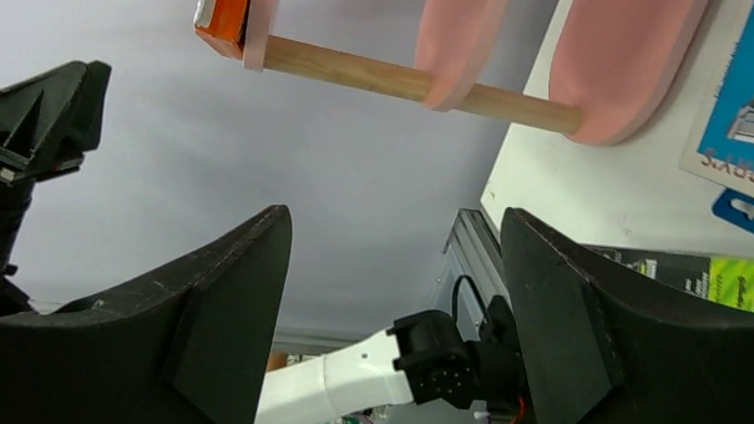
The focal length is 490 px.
| the lowest orange pack near column 219, row 15 left or right of hand | left |
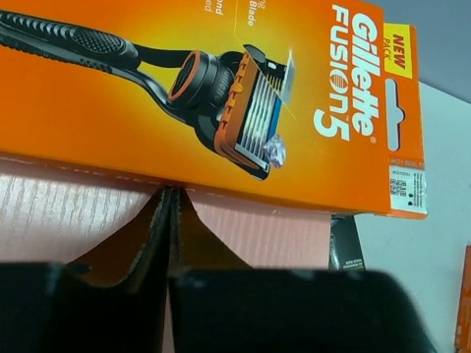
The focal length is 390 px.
| the lowest orange pack near column 100, row 43 left or right of hand | left |
